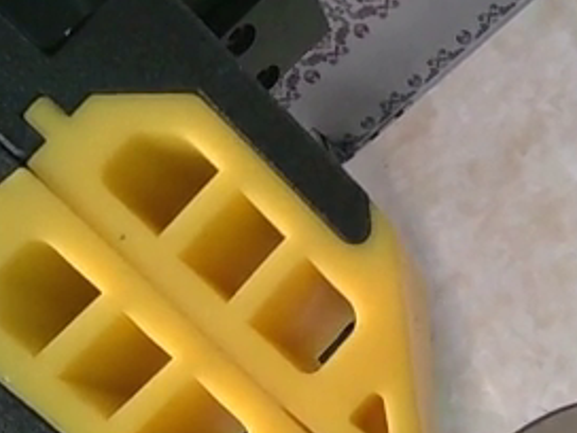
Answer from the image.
The camera is separated from the surface at (x=315, y=215) by 0.099 metres.
Comparing the surface at (x=448, y=419) and the surface at (x=295, y=245), the more distant object is the surface at (x=448, y=419).
A string stretched from the surface at (x=448, y=419) to the surface at (x=295, y=245) would measure 0.466 metres.
As the crow flies, the surface at (x=143, y=313) to the surface at (x=512, y=200) is 0.513 metres.
The surface at (x=143, y=313) is at a depth of 0.098 metres.
